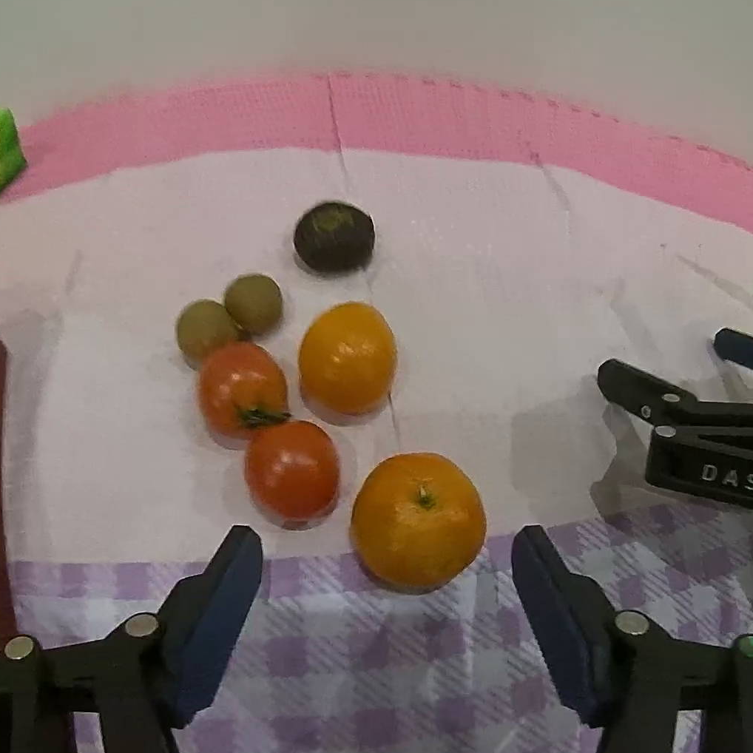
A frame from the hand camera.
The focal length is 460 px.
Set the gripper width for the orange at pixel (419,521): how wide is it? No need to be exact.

4cm

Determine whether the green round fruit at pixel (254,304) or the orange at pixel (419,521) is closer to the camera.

The orange

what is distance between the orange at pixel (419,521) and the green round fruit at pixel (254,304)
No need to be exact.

10cm

